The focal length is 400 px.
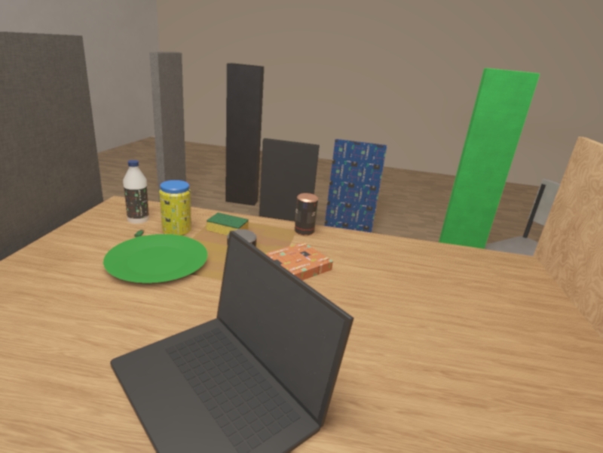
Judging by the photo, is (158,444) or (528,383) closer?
(158,444)

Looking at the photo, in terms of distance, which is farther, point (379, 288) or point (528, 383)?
point (379, 288)

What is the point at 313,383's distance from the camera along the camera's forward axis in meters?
0.623

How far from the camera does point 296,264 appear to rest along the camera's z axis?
1.033 meters

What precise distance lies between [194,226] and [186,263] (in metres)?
0.238

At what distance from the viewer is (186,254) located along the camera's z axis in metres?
1.079

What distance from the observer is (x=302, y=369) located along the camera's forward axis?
2.100 ft

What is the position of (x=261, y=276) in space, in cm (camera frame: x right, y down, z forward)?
(-7.2, 8.9, 70.6)

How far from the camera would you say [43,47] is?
1.076 meters

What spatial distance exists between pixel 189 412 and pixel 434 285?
0.697 meters

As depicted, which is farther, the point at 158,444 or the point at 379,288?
the point at 379,288

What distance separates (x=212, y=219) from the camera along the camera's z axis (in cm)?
122.2

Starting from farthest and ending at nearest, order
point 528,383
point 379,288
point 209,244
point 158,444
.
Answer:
1. point 209,244
2. point 379,288
3. point 528,383
4. point 158,444

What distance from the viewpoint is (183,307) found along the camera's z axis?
2.874 ft

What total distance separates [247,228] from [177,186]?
249mm

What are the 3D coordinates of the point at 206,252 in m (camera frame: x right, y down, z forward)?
(-0.256, 0.070, 1.074)

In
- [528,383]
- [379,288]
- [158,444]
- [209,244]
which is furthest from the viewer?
[209,244]

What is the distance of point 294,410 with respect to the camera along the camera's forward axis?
642 mm

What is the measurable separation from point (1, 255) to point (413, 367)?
105.7 centimetres

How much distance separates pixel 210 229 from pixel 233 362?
1.874 feet

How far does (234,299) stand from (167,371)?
6.82 inches

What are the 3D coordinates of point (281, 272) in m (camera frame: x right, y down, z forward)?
(-0.033, 0.076, 0.663)

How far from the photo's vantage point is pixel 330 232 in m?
1.295
